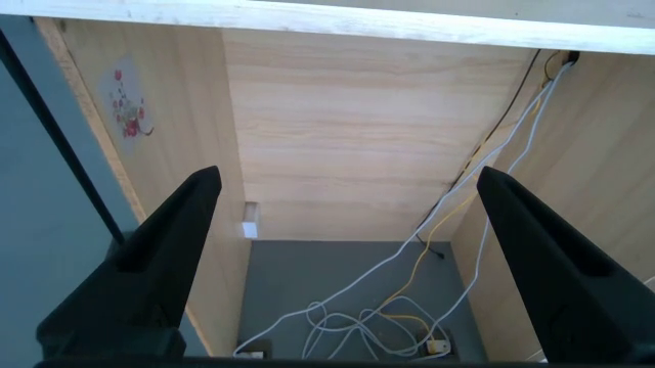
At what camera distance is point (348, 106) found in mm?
826

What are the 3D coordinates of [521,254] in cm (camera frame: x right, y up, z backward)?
(6.0, -1.7, -10.5)

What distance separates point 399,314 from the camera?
110.6 cm

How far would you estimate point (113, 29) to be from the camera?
0.33 meters

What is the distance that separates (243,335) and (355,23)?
0.99 meters

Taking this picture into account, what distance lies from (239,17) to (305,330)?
3.194ft

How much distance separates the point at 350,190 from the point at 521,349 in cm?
63.1

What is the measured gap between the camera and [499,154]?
0.97 meters

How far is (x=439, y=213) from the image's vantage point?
1.16m

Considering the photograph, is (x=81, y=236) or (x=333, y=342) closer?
(x=333, y=342)

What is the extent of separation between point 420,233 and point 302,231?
16.77 inches

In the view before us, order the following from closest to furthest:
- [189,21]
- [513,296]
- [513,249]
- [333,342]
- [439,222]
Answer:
[513,249]
[189,21]
[513,296]
[333,342]
[439,222]

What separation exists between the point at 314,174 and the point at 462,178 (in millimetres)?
450

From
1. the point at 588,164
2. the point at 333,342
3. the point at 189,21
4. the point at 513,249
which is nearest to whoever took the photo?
the point at 513,249

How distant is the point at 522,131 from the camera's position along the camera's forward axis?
88.0cm

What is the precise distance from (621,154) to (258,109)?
75.1 cm

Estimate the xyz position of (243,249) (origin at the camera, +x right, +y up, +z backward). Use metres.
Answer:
(-0.257, -0.161, -1.049)

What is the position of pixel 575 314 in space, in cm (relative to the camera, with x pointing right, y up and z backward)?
(6.0, -2.8, -8.2)

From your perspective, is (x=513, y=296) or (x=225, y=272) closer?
(x=225, y=272)

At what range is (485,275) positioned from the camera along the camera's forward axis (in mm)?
1060

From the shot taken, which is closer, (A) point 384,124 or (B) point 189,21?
(B) point 189,21

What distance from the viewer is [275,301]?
1100 mm

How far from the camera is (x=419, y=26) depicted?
254 mm
